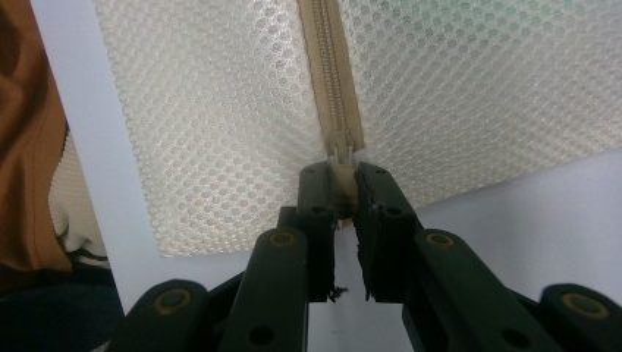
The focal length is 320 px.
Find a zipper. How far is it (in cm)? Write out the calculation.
Location: (333, 81)
Edges: (318, 110), (357, 103)
Apparent size = sqrt((357 - 318)^2 + (110 - 103)^2) = 40 px
Actual size: about 1.3 cm
Depth = focal length * actual size / apparent size = 320 * 1.3 / 40 = 10.4 cm
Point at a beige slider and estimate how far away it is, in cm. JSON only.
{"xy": [341, 151], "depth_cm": 10.2}
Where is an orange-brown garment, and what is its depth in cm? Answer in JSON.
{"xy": [21, 140], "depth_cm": 19.8}
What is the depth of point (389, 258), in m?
0.07
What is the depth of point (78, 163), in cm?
19.2
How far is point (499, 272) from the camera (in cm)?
13.5
